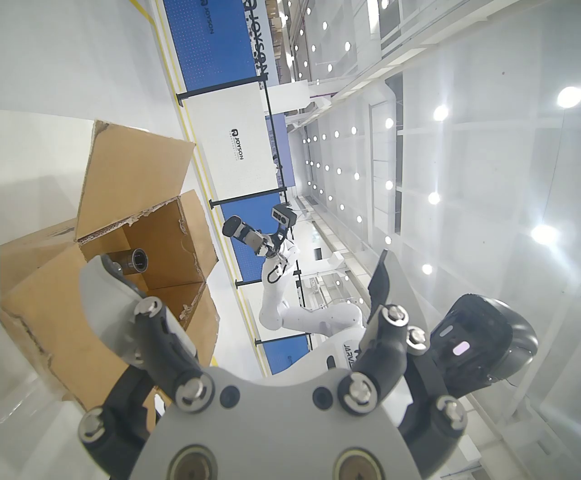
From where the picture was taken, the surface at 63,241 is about 0.21 metres away.
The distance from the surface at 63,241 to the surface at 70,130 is 0.33 metres.
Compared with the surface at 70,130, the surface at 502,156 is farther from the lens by 3.20 metres.
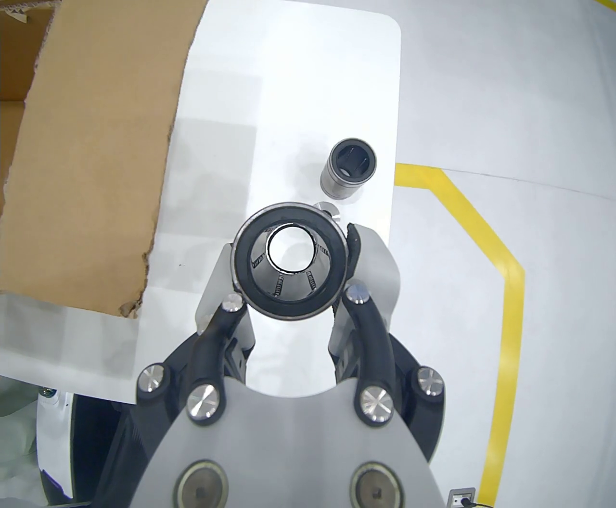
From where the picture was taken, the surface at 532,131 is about 0.94 metres away.
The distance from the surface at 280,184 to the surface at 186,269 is 0.17 metres.
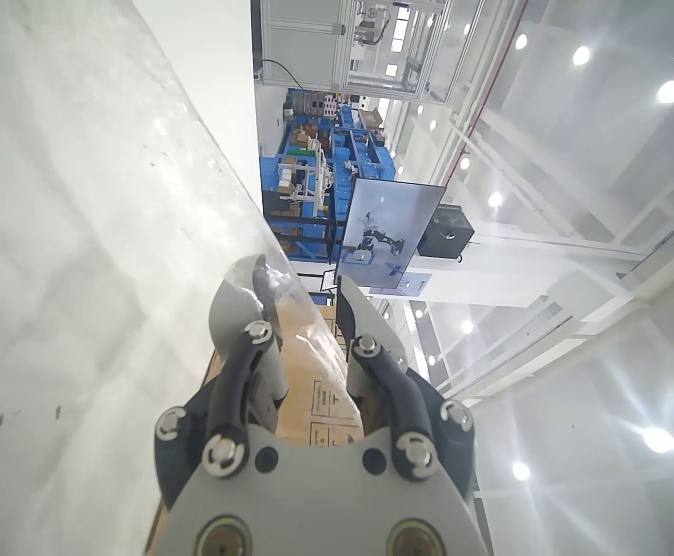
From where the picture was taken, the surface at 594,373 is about 3.53 metres away.
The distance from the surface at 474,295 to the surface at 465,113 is 3.98 metres.
